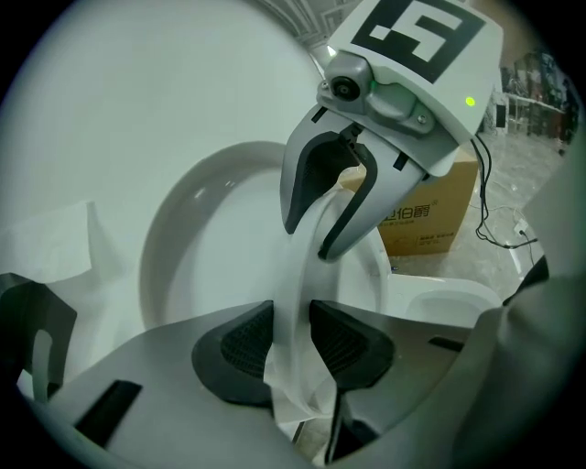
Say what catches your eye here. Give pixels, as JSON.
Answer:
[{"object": "white scrap", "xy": [293, 404]}]

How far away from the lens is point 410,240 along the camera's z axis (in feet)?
2.27

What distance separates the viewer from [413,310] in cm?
32.8

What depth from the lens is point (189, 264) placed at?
9.3 centimetres

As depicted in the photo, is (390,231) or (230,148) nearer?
(230,148)

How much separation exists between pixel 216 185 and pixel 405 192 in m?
0.15

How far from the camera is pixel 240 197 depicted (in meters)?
0.14

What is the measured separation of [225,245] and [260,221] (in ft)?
0.16

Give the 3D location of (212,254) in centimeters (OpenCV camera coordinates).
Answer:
(-7.0, 1.8, 11.0)

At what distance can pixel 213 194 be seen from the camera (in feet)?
0.37

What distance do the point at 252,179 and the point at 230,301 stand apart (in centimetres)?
13.2

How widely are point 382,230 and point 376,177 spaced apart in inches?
30.46

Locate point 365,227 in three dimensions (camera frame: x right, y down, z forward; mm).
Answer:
(49, -4, 88)

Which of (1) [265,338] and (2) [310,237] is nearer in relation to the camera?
(1) [265,338]

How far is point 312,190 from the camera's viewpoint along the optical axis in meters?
0.12

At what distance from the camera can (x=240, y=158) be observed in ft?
0.41

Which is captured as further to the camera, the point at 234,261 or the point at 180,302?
the point at 234,261

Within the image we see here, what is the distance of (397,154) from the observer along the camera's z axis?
6.6 cm
